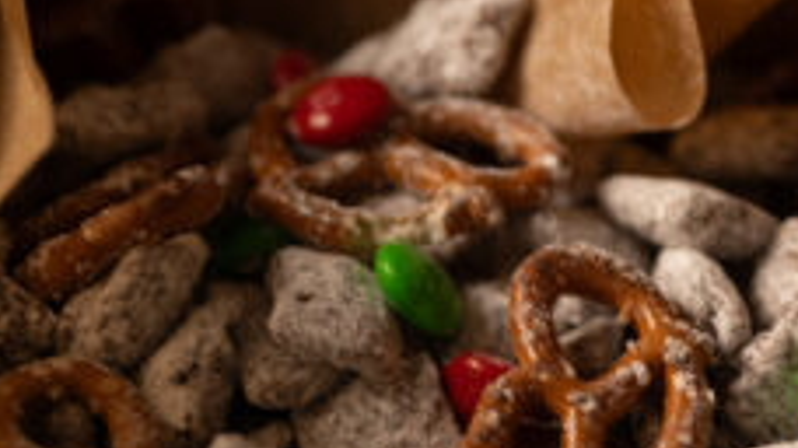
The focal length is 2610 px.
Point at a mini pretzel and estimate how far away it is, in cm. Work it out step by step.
Position in the image: (407, 169)
Edges: (253, 187), (565, 162)
Size in pixels = √((565 - 253)² + (187 - 162)²) = 313 px
Actual size ≈ 4.1 cm
Depth = focal length × actual size / size in pixels = 2610 × 4.1 / 313 = 34.2 cm
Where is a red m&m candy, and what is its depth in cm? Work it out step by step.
Position in the image: (341, 110)
Edges: (288, 127), (393, 96)
Size in pixels = √((393 - 288)² + (127 - 96)²) = 109 px
Actual size ≈ 1.5 cm
Depth = focal length × actual size / size in pixels = 2610 × 1.5 / 109 = 35.9 cm
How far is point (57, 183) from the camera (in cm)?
34.8
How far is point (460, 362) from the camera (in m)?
0.335
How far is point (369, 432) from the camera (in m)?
0.329
